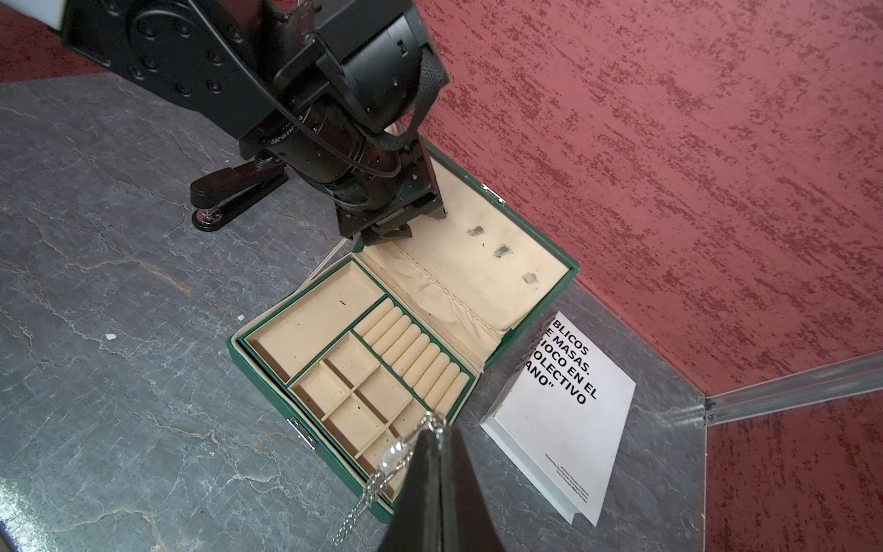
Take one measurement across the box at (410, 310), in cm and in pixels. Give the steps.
Actual size ≈ 29.9 cm
Edge pixels: (293, 427), (512, 211)
Size in the image = √((512 − 293)² + (427 − 211)²) = 308 px
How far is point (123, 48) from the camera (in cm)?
13.5
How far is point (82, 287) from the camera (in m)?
0.334
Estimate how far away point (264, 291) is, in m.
0.403
